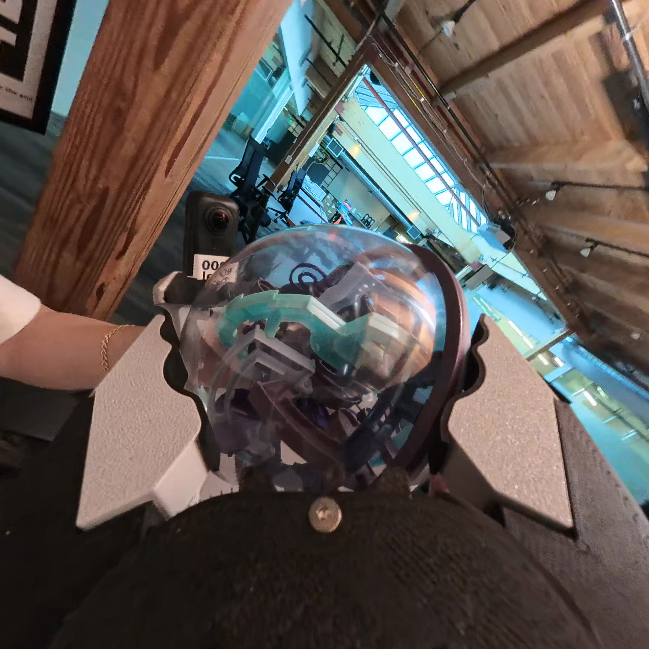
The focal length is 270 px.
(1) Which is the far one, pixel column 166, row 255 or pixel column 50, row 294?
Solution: pixel column 166, row 255
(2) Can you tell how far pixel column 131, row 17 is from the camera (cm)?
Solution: 43.7 centimetres
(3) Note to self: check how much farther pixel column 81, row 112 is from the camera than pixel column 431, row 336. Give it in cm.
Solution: 38.6 centimetres
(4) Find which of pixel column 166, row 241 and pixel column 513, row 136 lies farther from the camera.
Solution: pixel column 513, row 136
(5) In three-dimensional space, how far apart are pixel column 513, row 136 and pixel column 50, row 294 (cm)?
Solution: 534.3 centimetres
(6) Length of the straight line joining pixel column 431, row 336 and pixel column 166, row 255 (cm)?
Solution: 257.0 centimetres
